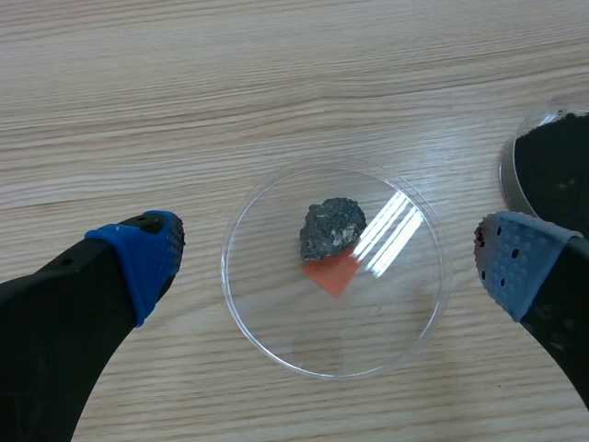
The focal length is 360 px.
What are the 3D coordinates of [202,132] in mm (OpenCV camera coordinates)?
(-49, -49, 186)

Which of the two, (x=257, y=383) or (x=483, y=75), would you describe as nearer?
(x=257, y=383)

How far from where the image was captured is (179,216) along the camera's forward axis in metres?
0.169

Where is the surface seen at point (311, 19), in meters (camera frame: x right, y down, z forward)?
(0.008, -0.123, 0.213)

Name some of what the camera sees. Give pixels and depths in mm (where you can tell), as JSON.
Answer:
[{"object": "clear round petri dish", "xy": [386, 318]}, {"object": "rough dark grey mineral", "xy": [331, 229], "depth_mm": 153}]

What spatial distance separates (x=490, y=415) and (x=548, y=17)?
0.719 feet

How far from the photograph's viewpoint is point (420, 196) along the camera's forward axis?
0.169 m

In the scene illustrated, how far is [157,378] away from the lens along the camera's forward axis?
0.471 ft

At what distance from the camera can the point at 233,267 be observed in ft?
0.523

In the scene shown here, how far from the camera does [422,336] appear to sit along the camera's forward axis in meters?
0.146

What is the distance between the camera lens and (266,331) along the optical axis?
0.489 ft

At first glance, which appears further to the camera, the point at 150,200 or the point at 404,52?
the point at 404,52

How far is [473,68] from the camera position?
19.6 cm

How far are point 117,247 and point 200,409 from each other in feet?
0.283

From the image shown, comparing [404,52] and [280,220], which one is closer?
[280,220]

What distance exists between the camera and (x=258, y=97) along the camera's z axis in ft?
0.634

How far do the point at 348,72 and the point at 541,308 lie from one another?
0.514 feet

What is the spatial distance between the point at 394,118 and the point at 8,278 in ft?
0.648
